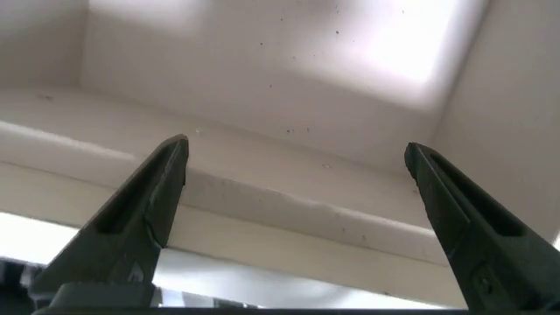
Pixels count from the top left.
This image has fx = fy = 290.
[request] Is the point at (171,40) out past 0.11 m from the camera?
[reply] yes
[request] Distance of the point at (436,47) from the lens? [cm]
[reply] Estimated at 24.3 cm.
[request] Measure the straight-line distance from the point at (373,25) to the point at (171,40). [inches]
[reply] About 6.5 in apart.
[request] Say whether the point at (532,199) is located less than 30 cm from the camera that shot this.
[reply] yes
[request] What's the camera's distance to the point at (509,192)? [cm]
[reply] 17.4 cm, roughly.
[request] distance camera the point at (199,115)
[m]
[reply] That's 0.246 m.
